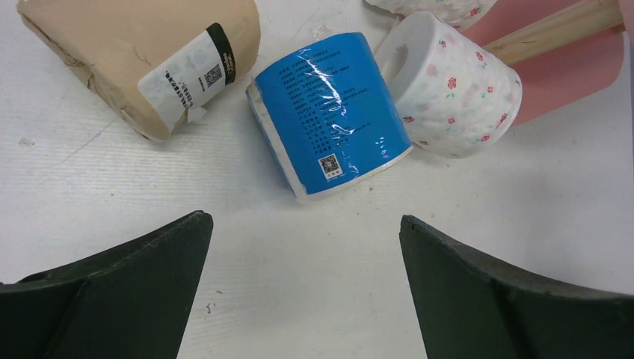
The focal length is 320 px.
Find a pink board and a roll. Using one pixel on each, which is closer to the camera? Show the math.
Pink board: at (575, 70), depth ~ 47.9 cm
Roll: at (322, 105), depth ~ 22.6 cm
Compare the depths: 22.6 < 47.9
Answer: roll
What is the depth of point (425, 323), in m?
0.117
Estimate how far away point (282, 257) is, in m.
0.316
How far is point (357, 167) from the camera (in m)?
0.233
